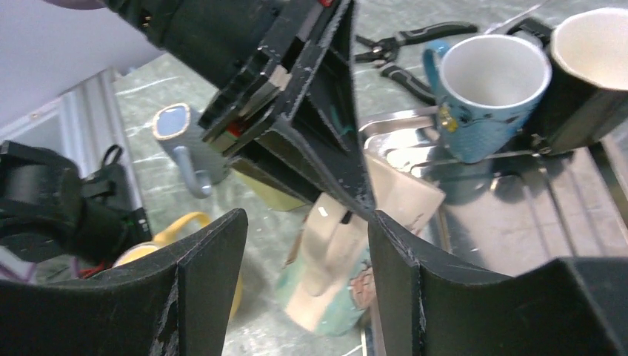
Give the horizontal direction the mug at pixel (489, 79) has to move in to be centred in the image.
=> left
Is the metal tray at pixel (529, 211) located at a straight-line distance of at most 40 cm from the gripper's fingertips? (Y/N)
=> Y
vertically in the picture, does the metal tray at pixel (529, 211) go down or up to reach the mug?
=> up
